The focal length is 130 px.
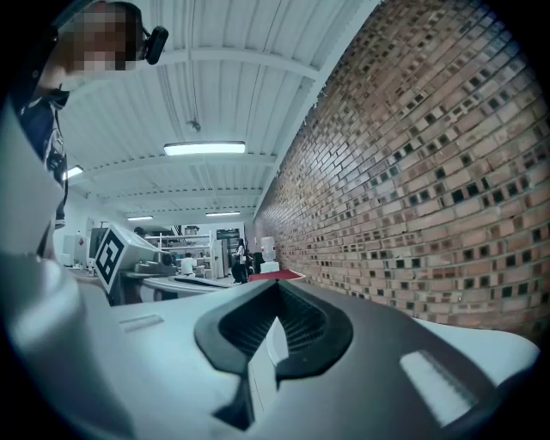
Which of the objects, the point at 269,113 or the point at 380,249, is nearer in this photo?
the point at 380,249

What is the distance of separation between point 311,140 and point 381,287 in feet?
4.610

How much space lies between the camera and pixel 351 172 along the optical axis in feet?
2.669

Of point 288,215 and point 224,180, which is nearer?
point 288,215

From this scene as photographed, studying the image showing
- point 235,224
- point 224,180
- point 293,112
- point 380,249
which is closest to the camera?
point 380,249

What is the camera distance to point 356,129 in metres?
0.712

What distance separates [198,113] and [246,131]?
30.25 inches

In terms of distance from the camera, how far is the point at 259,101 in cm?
138.4

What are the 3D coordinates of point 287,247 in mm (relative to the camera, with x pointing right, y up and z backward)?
(165, -482, -2044)

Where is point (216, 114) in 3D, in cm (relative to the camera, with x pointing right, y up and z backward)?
(-83.9, 144.0, -144.9)

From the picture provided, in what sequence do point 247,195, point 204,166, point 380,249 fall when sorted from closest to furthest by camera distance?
point 380,249
point 204,166
point 247,195

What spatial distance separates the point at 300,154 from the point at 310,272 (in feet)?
4.587

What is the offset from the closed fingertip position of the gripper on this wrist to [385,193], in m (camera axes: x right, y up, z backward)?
(0.608, 0.186, -0.491)

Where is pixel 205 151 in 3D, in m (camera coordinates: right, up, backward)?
(-0.994, 0.922, -1.578)

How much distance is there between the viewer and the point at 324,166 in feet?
3.565

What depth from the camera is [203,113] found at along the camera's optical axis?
1.366 meters

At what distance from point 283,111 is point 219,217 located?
4.238 m

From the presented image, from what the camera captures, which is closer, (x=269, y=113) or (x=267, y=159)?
(x=269, y=113)

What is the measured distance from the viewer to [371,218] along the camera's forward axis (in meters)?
0.696

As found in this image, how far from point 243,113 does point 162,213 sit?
498.9 centimetres

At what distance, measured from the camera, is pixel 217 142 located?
1512 mm

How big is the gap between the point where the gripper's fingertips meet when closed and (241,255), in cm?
440.6

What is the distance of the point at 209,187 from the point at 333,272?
3.558 metres

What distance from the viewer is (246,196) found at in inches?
163.96

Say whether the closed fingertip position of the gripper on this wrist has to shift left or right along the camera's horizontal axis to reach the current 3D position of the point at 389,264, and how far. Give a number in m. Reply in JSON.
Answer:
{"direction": "right", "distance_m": 0.637}

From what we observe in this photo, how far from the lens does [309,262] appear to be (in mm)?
1409

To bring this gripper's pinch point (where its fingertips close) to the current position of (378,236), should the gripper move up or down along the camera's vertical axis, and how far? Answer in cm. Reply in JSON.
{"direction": "down", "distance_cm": 5.9}
